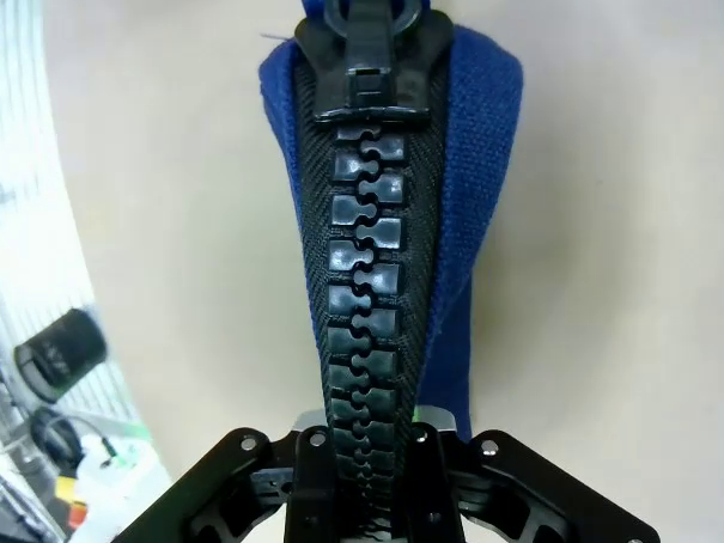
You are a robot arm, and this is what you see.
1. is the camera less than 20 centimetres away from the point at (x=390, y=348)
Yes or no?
Yes.
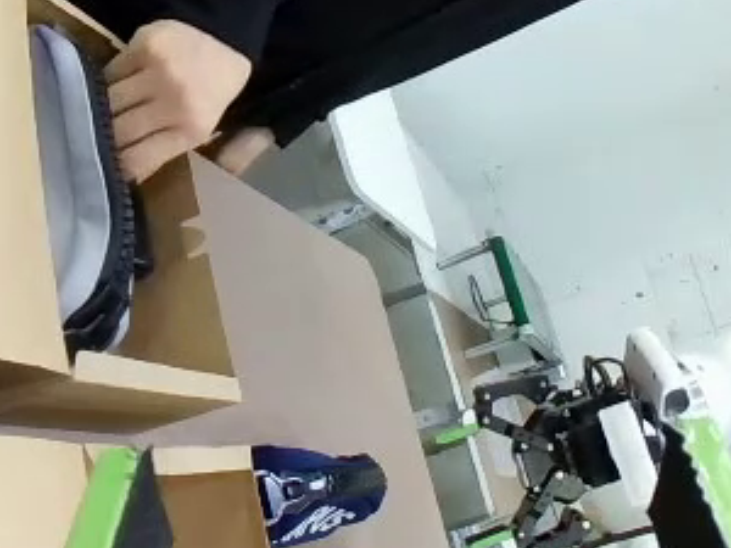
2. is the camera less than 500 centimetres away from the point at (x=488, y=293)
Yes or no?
Yes.
